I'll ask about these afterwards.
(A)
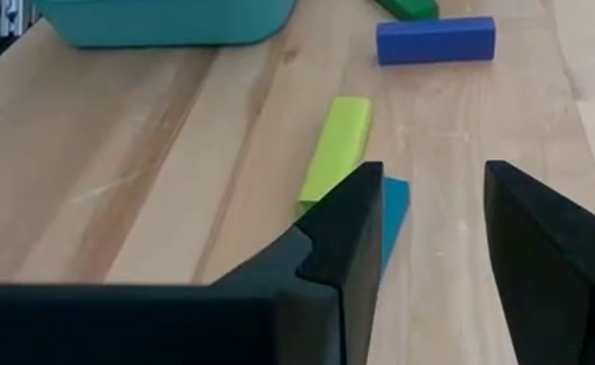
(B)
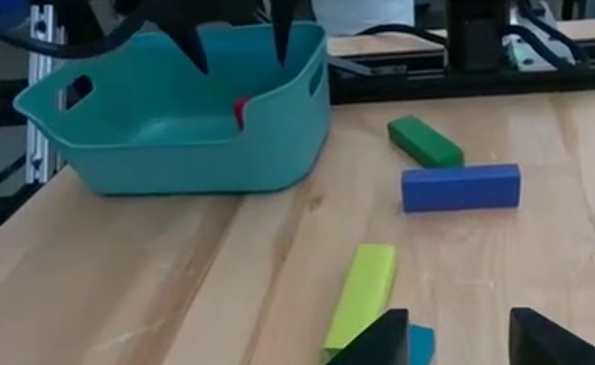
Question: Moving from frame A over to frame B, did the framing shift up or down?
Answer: Up

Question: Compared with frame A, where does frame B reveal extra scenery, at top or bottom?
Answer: Top

